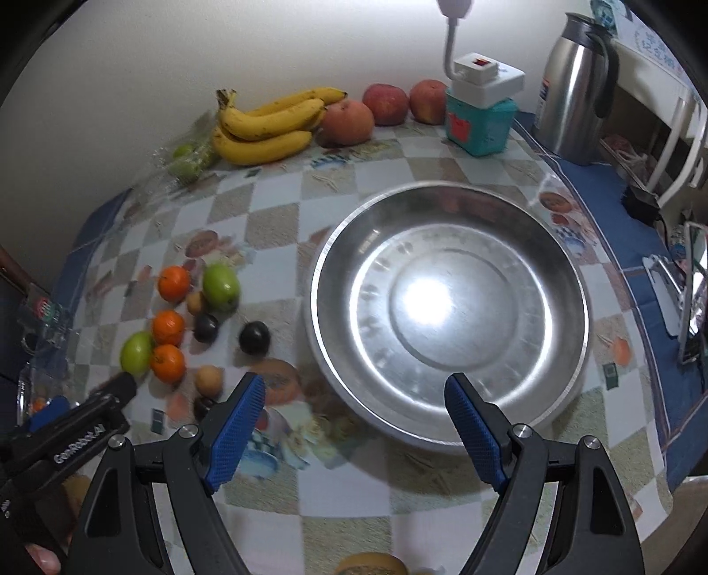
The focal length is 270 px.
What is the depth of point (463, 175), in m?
0.28
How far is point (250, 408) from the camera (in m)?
0.10
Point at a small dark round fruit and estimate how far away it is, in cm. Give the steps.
Position in the image: (254, 340)
Endpoints: (254, 321), (254, 355)
Size in the image = 355 - 321 = 34 px
Real size: about 2.7 cm
Depth = focal length * real size / size in the image = 270 * 2.7 / 34 = 21.4 cm
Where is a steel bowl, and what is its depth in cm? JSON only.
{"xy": [436, 280], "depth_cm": 22.3}
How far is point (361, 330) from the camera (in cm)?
21.1
